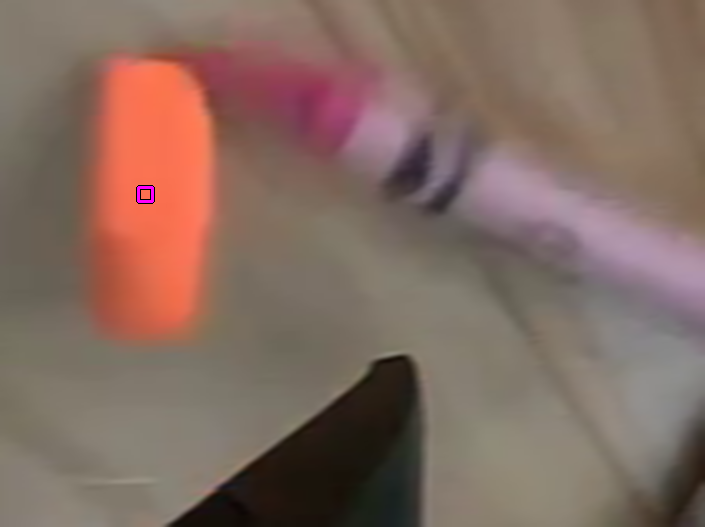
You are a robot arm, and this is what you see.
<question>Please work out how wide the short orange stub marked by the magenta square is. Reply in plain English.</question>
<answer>The real-world width of the short orange stub marked by the magenta square is close to 1 cm.</answer>
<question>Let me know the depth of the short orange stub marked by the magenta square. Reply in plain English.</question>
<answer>The distance between the lens and the short orange stub marked by the magenta square is 9 cm.</answer>
